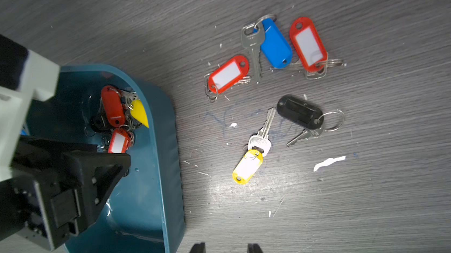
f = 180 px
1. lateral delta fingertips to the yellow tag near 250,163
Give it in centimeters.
Right by 2.1 cm.
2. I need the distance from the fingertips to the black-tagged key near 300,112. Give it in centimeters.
Approximately 14.6 cm.
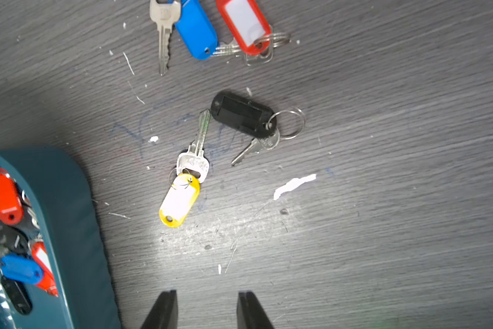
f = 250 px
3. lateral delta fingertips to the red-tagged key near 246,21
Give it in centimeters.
Right by 1.9 cm.
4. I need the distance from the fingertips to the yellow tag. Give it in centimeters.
Approximately 11.2 cm.
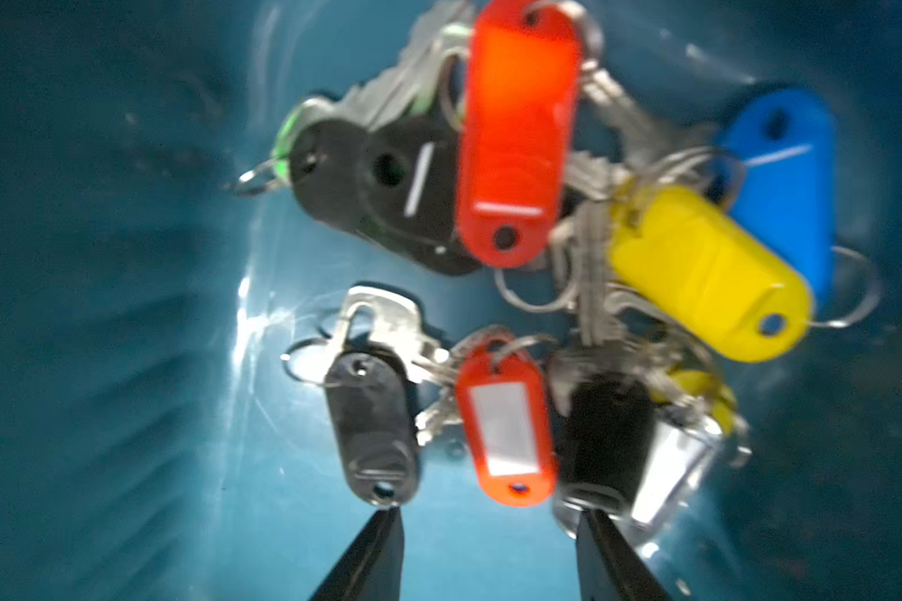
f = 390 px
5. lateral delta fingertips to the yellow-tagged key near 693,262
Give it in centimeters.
Right by 3.9 cm.
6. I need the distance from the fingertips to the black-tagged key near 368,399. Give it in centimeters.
Approximately 4.4 cm.
